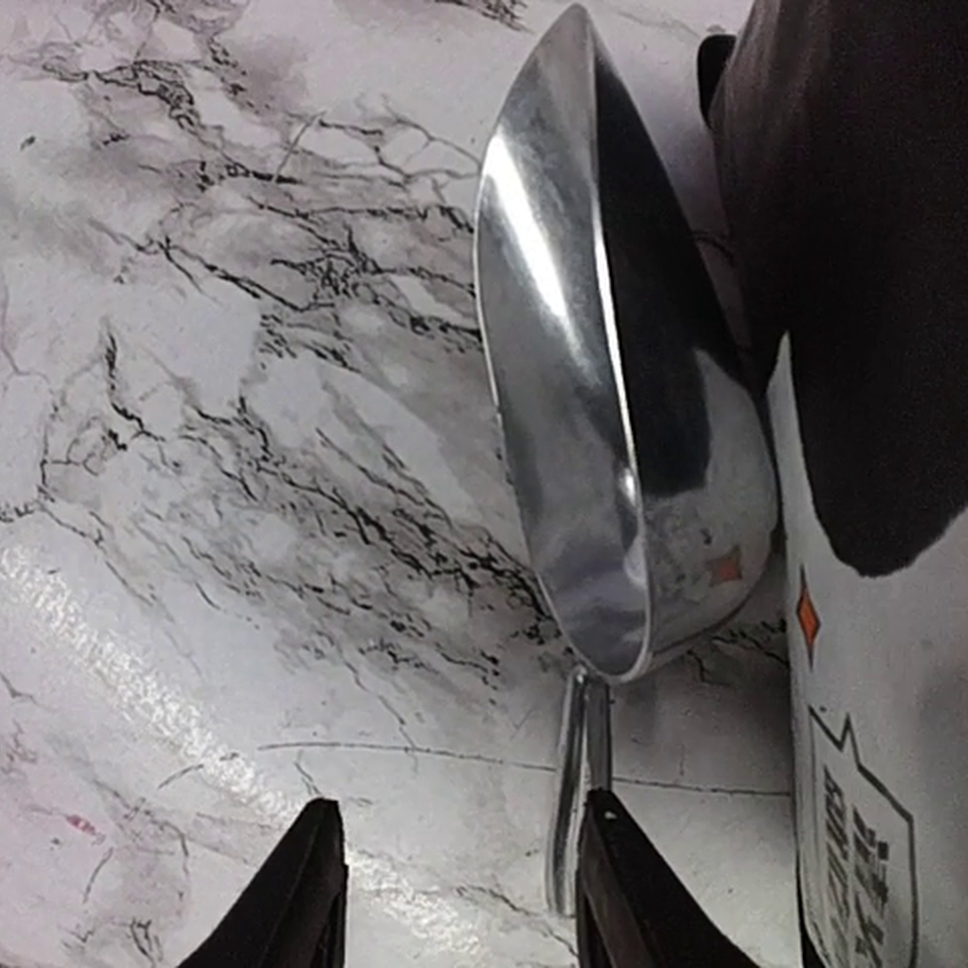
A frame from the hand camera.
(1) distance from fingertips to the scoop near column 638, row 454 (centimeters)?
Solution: 6.0
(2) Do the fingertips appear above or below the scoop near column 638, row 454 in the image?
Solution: below
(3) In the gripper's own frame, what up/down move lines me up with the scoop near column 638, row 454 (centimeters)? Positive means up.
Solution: 5.1
